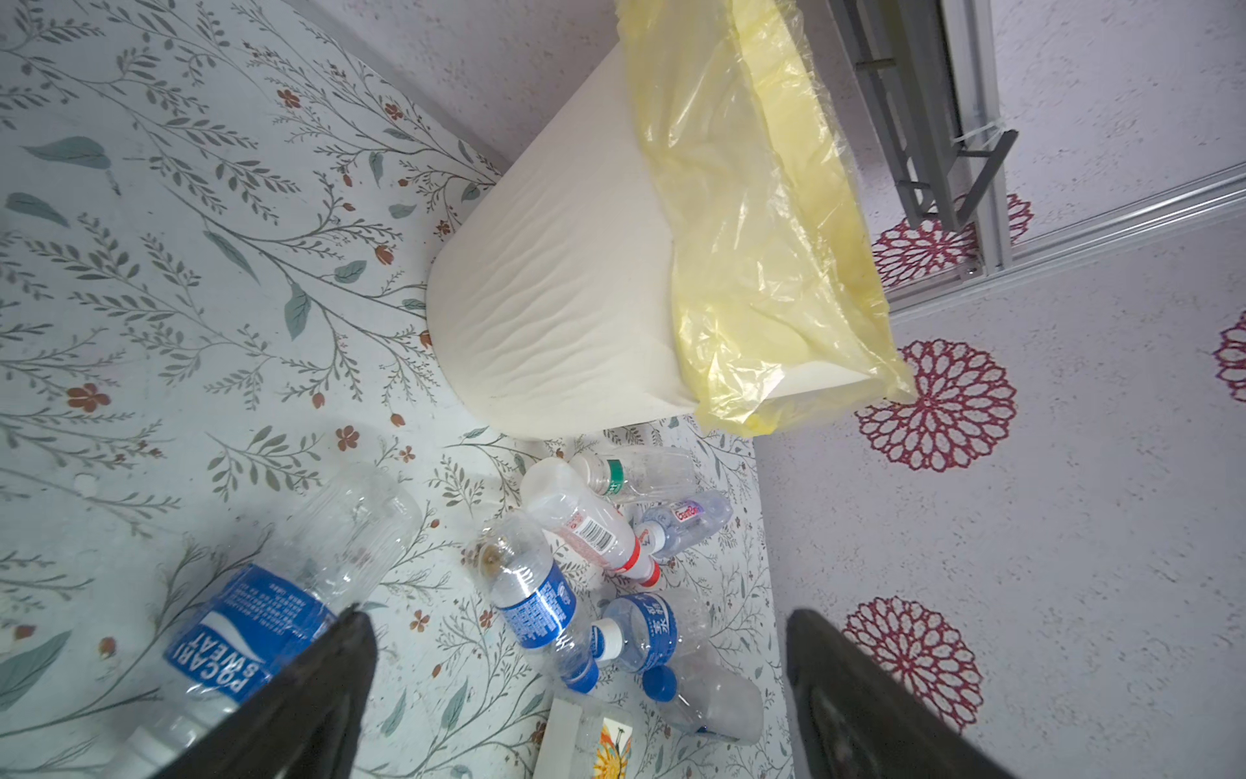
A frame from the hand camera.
**Question:** If the centre marker had to be moved to sit on the blue label at <261, 620>, should the marker go left or right?
**Answer:** left

**Question:** Turn the picture upside down. Is the blue-labelled bottle at <525, 585> now to the left or right of the blue label at <261, 620>?
**Answer:** left

